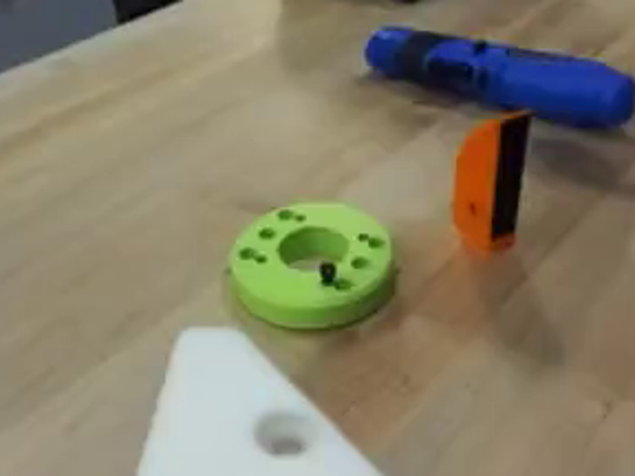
The depth of the lime-green disc is 0.401m.
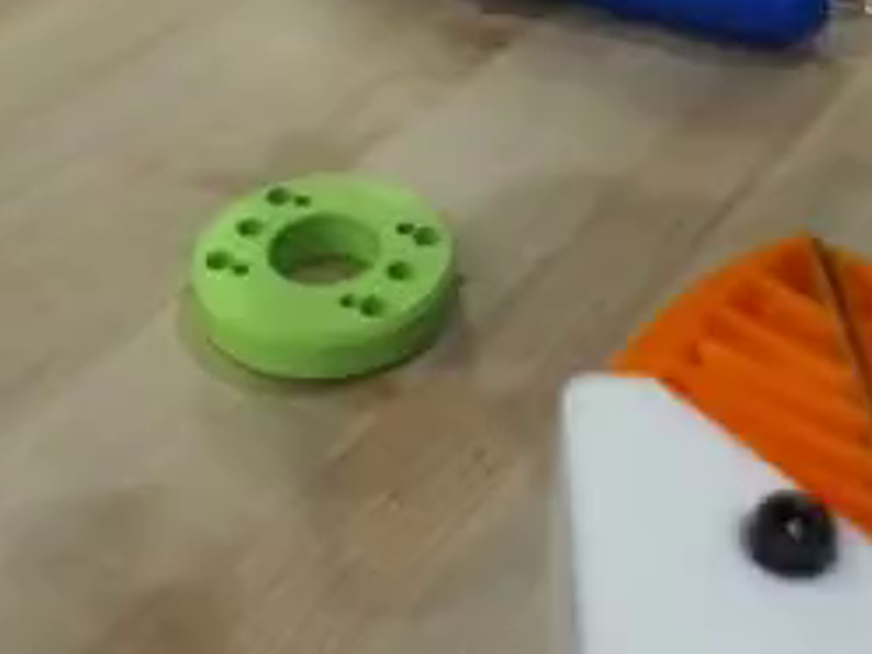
The depth of the dark screw @ <789, 522> is 0.136m.
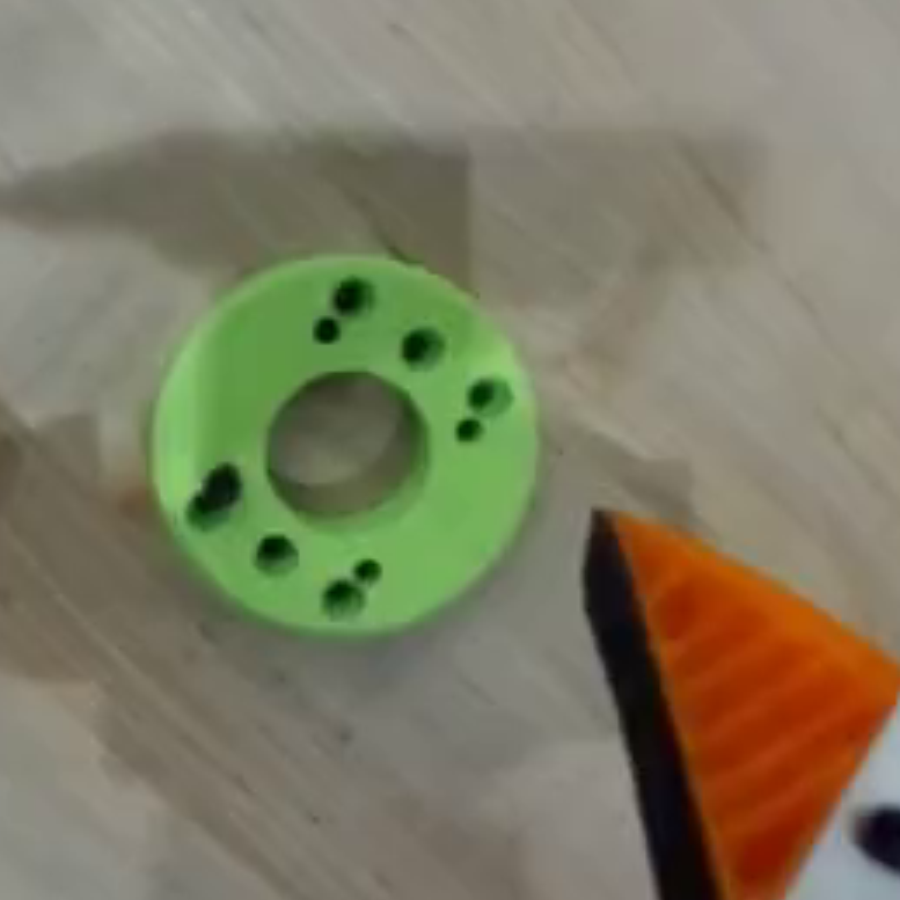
The depth of the round lime-green disc is 0.294m.
